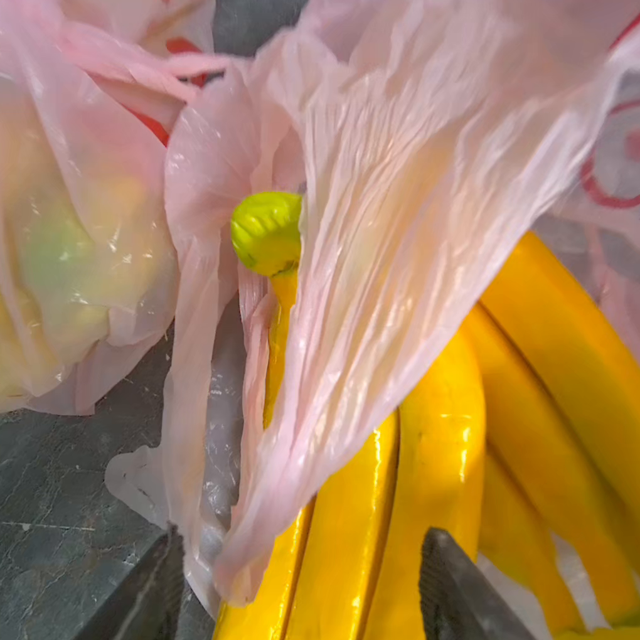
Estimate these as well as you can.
1. For a narrow frame that holds only half the photo, right or left, which half should go in so the yellow banana @ (x=618, y=415) is included?
right
2. Would you disagree or agree with calling it a mistake to say the yellow banana @ (x=618, y=415) is left of the gripper from the camera's view?
agree
